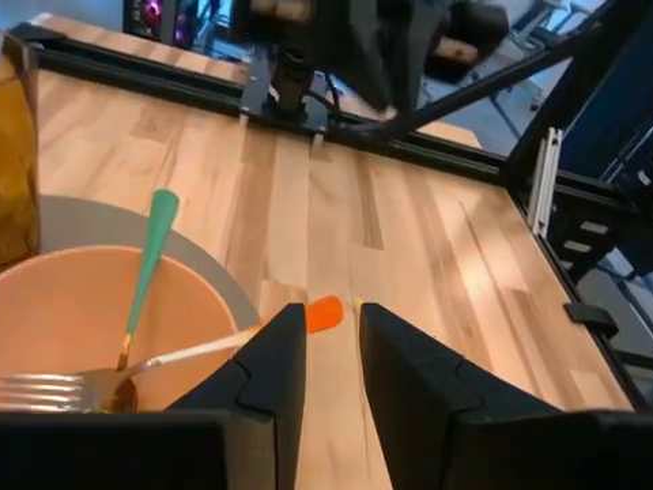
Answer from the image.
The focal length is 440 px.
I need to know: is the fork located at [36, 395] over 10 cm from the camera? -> Yes
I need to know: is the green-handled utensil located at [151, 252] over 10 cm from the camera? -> Yes
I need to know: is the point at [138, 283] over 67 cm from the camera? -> No
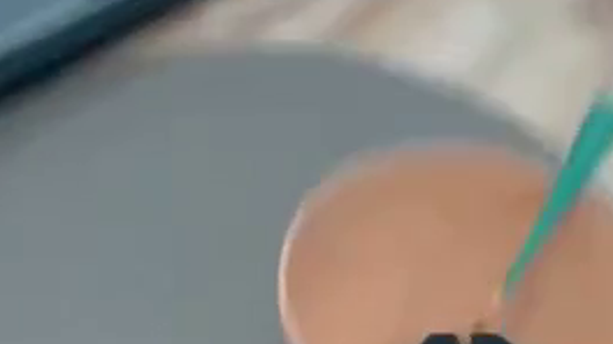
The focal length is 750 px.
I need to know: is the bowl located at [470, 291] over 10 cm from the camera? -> Yes
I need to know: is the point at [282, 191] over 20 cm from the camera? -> Yes
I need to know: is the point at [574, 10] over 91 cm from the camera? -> No
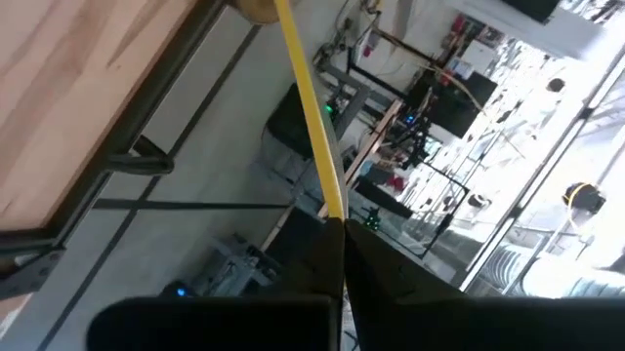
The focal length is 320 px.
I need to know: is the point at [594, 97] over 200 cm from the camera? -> Yes
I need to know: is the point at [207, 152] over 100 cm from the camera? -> Yes
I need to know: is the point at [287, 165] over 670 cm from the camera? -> No
